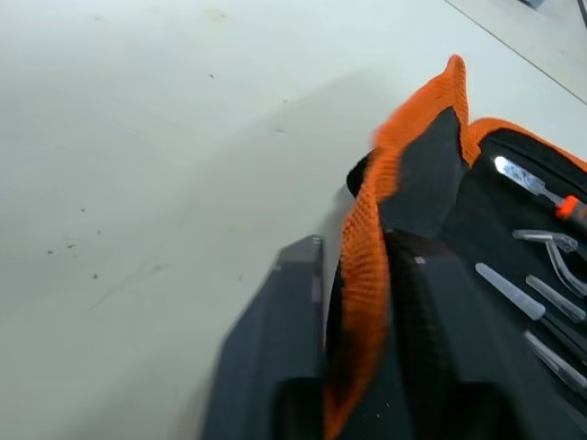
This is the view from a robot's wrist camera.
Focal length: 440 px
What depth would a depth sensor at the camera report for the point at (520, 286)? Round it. The camera's distance to the point at (520, 286) comes out to 6 inches.
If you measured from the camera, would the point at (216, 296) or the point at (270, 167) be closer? In the comparison between the point at (216, 296) and the point at (270, 167), the closer to the camera is the point at (216, 296).
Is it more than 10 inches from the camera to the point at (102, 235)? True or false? False
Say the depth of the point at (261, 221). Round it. The point at (261, 221) has a depth from the camera of 5 inches.
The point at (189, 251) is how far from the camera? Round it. From where the picture was taken, the point at (189, 251) is about 5 inches away.
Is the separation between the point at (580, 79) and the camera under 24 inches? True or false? True
